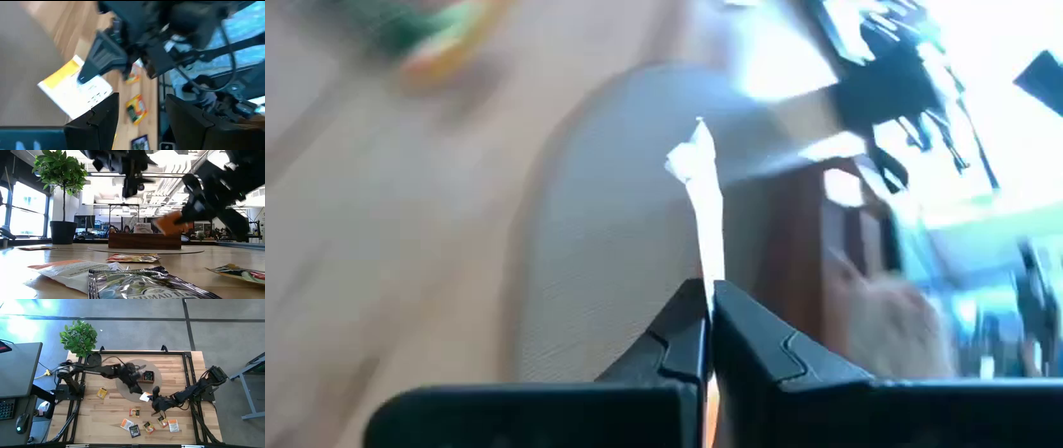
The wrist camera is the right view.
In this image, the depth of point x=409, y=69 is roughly 13.9 centimeters.
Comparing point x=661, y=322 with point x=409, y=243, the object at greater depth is point x=409, y=243.
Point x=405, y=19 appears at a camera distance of 14.1 centimeters.
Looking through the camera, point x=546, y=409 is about 3.4 centimeters away.
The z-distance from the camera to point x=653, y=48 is 25.2 centimeters.
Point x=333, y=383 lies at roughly 10.6 centimeters from the camera.
